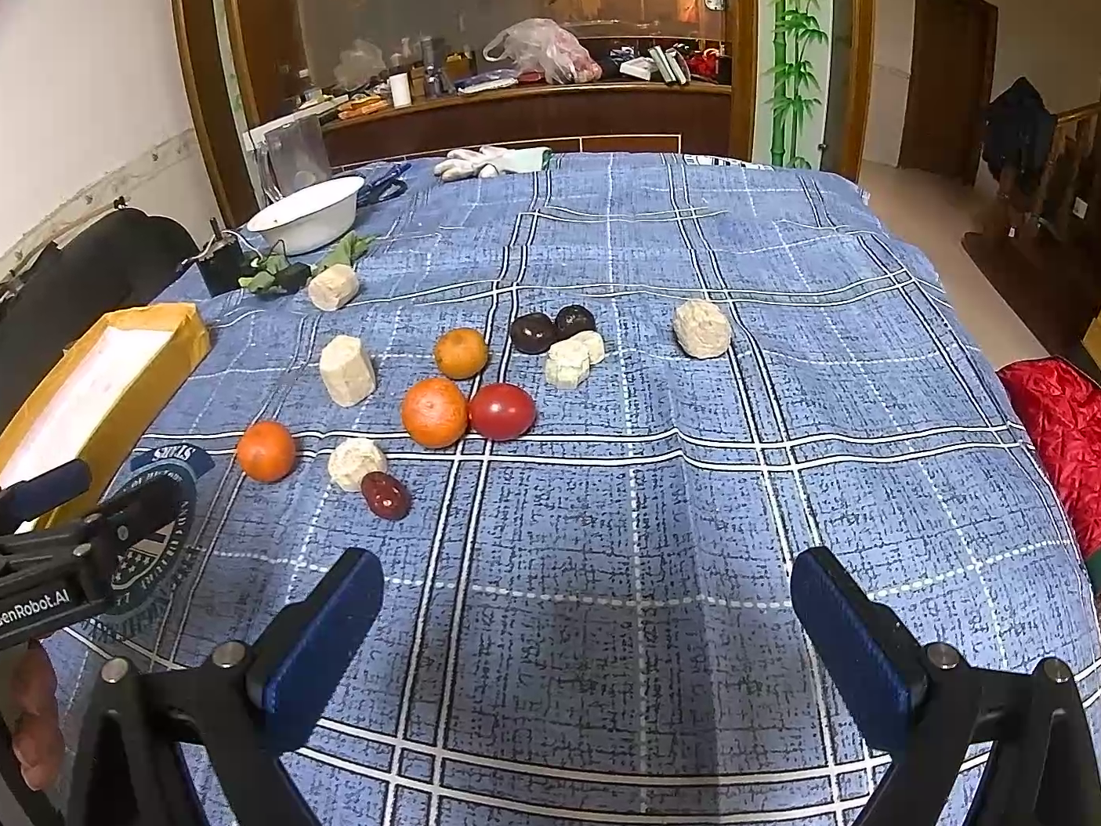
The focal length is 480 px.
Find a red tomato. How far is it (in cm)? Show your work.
Position in the image: (502, 412)
Edge pixels: (467, 412), (536, 412)
Span in the image = 536 - 467 = 69 px
True span ≈ 3.4 cm
Distance = focal length × true span / span in the image = 480 × 3.4 / 69 = 23.7 cm
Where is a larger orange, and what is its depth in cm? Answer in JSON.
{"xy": [433, 412], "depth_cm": 22.8}
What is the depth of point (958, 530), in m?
0.17
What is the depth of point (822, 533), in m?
0.19
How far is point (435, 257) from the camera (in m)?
0.40
